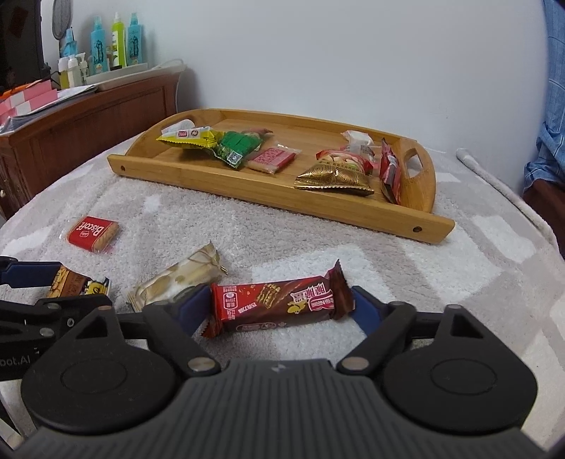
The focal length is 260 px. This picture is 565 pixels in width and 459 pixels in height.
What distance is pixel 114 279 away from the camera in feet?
0.555

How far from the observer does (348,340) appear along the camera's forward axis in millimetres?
142

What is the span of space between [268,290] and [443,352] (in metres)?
0.107

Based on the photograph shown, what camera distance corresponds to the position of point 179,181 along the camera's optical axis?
25.4 centimetres

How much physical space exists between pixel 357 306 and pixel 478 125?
61.3 centimetres

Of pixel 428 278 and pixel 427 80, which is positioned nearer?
pixel 428 278

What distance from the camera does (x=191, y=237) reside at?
207 millimetres

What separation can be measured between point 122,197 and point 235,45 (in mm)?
541

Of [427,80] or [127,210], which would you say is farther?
[427,80]

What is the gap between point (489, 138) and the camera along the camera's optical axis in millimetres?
459

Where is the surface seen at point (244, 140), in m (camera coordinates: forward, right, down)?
(0.291, -0.040, -0.097)

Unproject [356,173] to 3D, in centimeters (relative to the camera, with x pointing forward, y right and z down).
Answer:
(21.0, 6.4, -4.3)

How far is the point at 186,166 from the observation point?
24.5cm

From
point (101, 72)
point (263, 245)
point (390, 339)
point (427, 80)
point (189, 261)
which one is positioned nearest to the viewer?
point (390, 339)

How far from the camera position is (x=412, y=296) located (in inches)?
6.43

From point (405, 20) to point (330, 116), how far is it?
310 millimetres

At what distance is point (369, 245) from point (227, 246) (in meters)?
0.112

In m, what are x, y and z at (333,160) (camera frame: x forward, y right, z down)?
(0.220, 0.047, -0.056)

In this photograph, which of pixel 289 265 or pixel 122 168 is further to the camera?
pixel 122 168

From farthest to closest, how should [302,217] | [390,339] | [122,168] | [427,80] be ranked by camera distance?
[427,80] > [122,168] > [302,217] > [390,339]

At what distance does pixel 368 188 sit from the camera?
20.2 cm

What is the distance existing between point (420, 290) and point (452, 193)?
199 mm

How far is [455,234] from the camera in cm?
21.9
